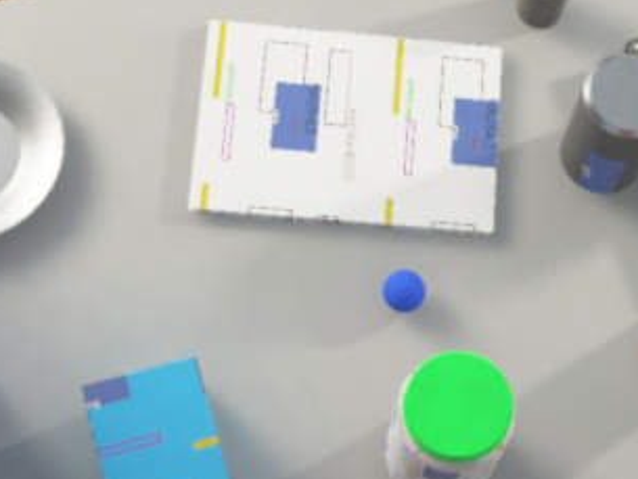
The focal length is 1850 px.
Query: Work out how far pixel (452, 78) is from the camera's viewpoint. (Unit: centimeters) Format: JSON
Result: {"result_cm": 143}
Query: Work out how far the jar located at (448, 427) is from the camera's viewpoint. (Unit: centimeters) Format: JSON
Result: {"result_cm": 120}
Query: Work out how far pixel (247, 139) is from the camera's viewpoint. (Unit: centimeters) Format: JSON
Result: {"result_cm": 141}
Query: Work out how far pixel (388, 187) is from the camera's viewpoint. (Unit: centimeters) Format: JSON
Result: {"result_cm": 140}
